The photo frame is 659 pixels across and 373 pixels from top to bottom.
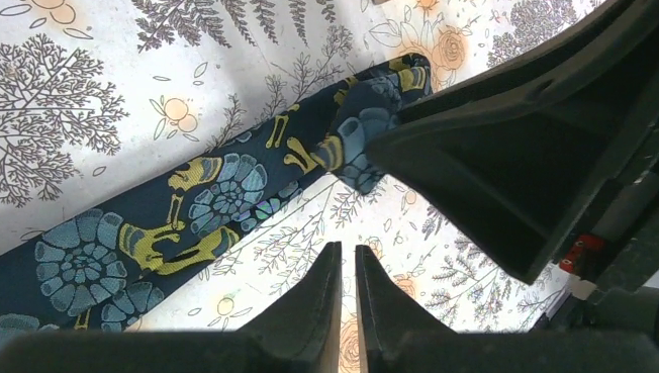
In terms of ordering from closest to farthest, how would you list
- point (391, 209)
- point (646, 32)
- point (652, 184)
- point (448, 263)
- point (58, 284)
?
1. point (646, 32)
2. point (652, 184)
3. point (58, 284)
4. point (391, 209)
5. point (448, 263)

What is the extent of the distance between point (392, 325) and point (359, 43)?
0.205 m

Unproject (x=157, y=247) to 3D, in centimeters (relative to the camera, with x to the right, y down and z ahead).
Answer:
(-7.0, 2.5, 18.0)

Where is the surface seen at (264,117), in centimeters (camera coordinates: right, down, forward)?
(-3.2, -3.4, 22.0)

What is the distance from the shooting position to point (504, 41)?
0.332 m

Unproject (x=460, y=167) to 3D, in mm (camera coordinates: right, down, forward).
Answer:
(46, -7, 149)

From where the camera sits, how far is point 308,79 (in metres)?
0.234

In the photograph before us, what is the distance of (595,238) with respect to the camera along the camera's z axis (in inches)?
5.08

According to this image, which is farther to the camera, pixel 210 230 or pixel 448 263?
pixel 448 263

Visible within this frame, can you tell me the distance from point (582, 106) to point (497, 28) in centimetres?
24.9

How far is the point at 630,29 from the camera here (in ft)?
0.287

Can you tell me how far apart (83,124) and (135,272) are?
0.062 meters

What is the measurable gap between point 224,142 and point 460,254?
185mm

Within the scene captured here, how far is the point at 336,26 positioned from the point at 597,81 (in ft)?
0.546

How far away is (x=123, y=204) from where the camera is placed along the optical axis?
0.568 ft

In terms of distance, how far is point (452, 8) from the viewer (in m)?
0.298

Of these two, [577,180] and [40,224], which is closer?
[577,180]

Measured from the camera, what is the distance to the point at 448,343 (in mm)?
35

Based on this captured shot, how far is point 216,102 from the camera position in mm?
207

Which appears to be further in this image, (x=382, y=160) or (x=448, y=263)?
(x=448, y=263)

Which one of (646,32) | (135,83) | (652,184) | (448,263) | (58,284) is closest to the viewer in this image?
(646,32)

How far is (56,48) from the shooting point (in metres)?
0.172
